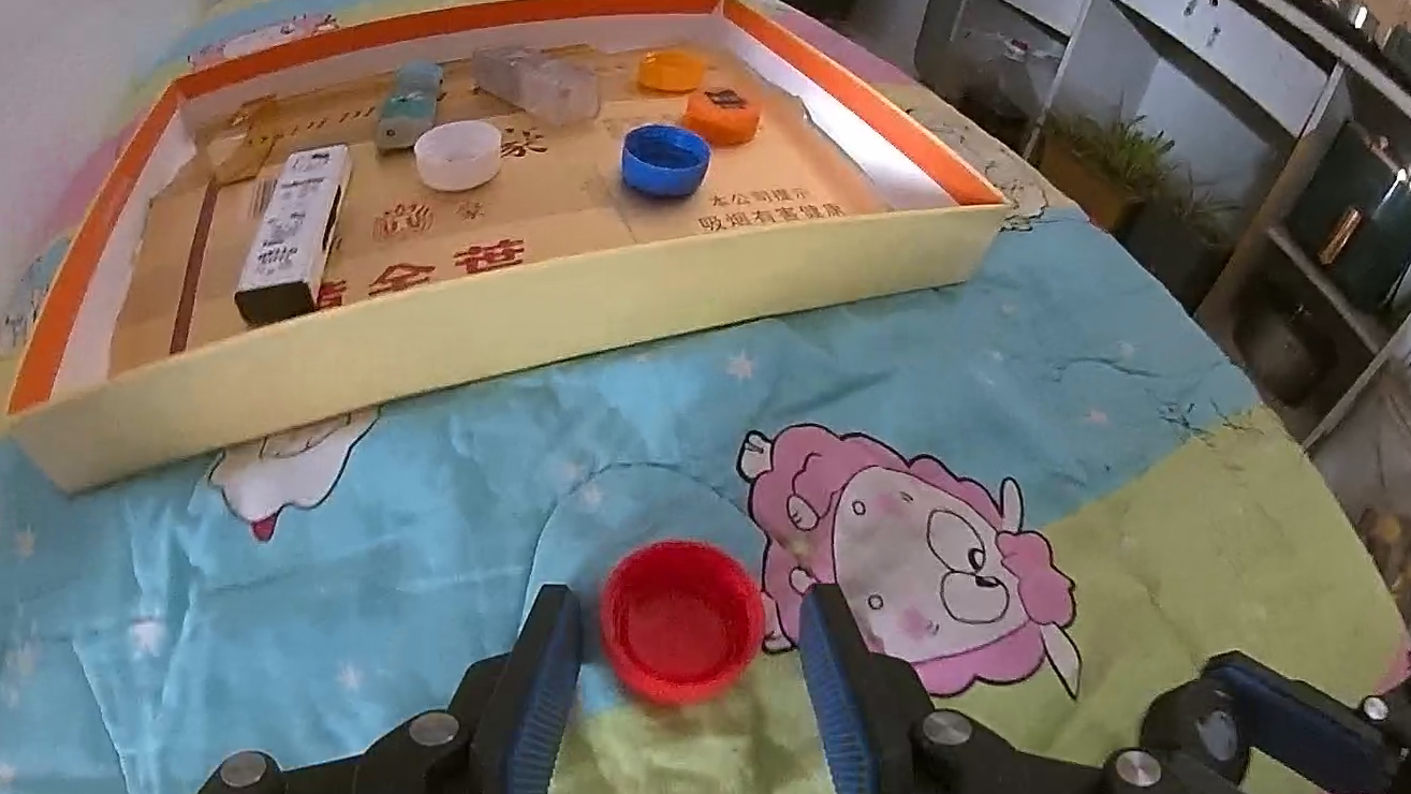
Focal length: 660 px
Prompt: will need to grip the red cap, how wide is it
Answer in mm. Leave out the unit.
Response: 30

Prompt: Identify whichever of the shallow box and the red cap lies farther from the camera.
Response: shallow box

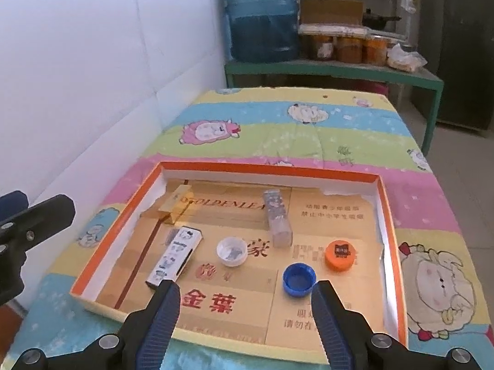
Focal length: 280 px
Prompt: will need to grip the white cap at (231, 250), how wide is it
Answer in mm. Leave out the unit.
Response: 32

